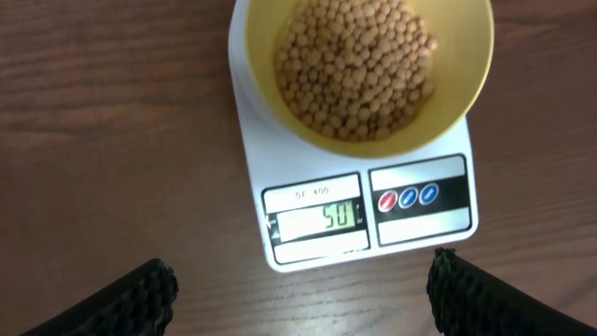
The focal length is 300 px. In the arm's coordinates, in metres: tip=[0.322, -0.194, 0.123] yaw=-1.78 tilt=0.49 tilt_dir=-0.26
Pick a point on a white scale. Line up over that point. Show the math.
White scale: pixel (347, 208)
Spot straight below the gripper: (295, 224)
Error right in the picture ≈ 0.037 m
Error up in the picture ≈ 0.011 m
Picture right, in the arm's axes = (cos(yaw), sin(yaw)) = (cos(-1.78), sin(-1.78)) = (-0.208, -0.978)
Picture up, in the arm's axes = (-sin(yaw), cos(yaw)) = (0.978, -0.208)
Move = error right * picture right + error up * picture up = 0.037 * (-0.208, -0.978) + 0.011 * (0.978, -0.208) = (0.003, -0.038) m
New position = tip + move = (0.322, -0.194) + (0.003, -0.038) = (0.325, -0.232) m
Length of the move = sqrt(0.003^2 + (-0.038)^2) = 0.038 m
Already lined up (within 0.02 m)? 0.038 >= 0.02, so no
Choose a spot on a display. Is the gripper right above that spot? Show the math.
Display: pixel (328, 217)
Spot straight below the gripper: (295, 224)
Error right in the picture ≈ 0.024 m
Error up in the picture ≈ 0.004 m
Picture right, in the arm's axes = (cos(yaw), sin(yaw)) = (cos(-1.78), sin(-1.78)) = (-0.208, -0.978)
Picture up, in the arm's axes = (-sin(yaw), cos(yaw)) = (0.978, -0.208)
Move = error right * picture right + error up * picture up = 0.024 * (-0.208, -0.978) + 0.004 * (0.978, -0.208) = (-0.001, -0.024) m
New position = tip + move = (0.322, -0.194) + (-0.001, -0.024) = (0.321, -0.218) m
Length of the move = sqrt((-0.001)^2 + (-0.024)^2) = 0.024 m
Lined up (within 0.02 m)? 0.024 >= 0.02, so no
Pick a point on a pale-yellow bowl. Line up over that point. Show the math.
Pale-yellow bowl: pixel (459, 19)
Spot straight below the gripper: (295, 224)
Error right in the picture ≈ 0.086 m
Error up in the picture ≈ 0.115 m
Picture right, in the arm's axes = (cos(yaw), sin(yaw)) = (cos(-1.78), sin(-1.78)) = (-0.208, -0.978)
Picture up, in the arm's axes = (-sin(yaw), cos(yaw)) = (0.978, -0.208)
Move = error right * picture right + error up * picture up = 0.086 * (-0.208, -0.978) + 0.115 * (0.978, -0.208) = (0.095, -0.108) m
New position = tip + move = (0.322, -0.194) + (0.095, -0.108) = (0.417, -0.302) m
Length of the move = sqrt(0.095^2 + (-0.108)^2) = 0.144 m
Already lined up (within 0.02 m)? 0.144 >= 0.02, so no
